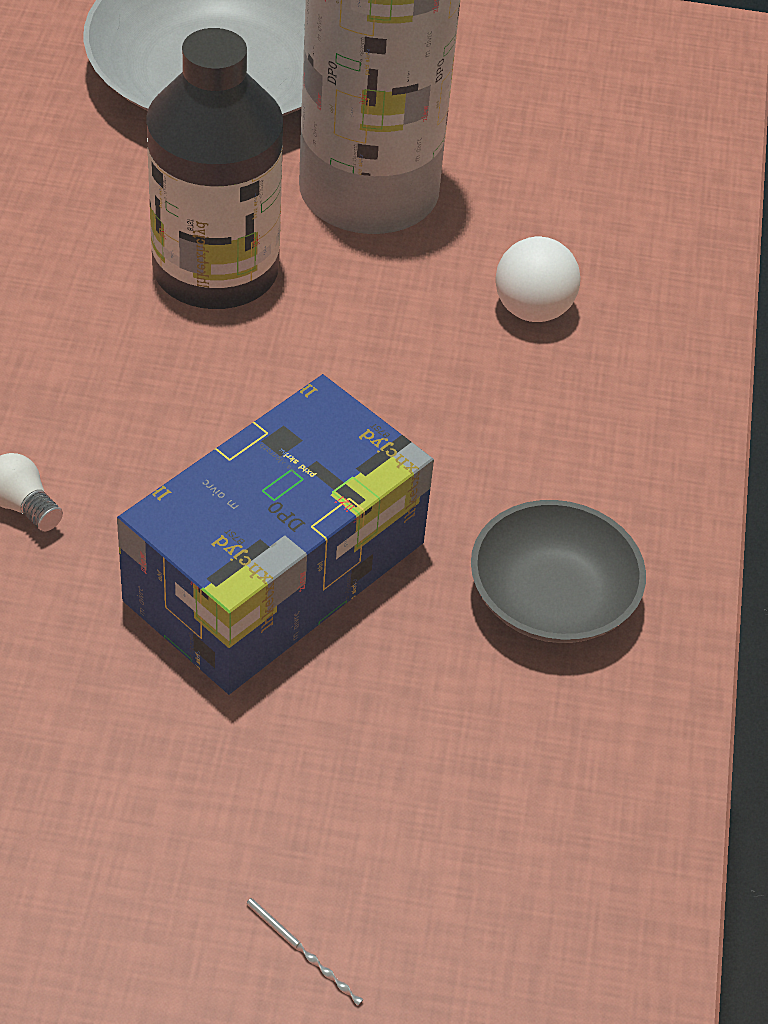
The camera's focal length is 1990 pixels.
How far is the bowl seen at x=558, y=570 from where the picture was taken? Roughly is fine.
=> The bowl seen at x=558, y=570 sits about 91 cm away.
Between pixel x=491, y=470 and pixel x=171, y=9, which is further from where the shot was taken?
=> Farther: pixel x=171, y=9
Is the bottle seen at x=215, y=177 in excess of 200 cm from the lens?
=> No.
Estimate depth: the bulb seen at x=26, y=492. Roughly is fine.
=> Close to 90 cm.
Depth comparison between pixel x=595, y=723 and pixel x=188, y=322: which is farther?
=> Pixel x=188, y=322 lies farther out.
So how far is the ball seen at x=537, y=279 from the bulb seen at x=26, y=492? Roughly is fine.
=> roughly 27 cm
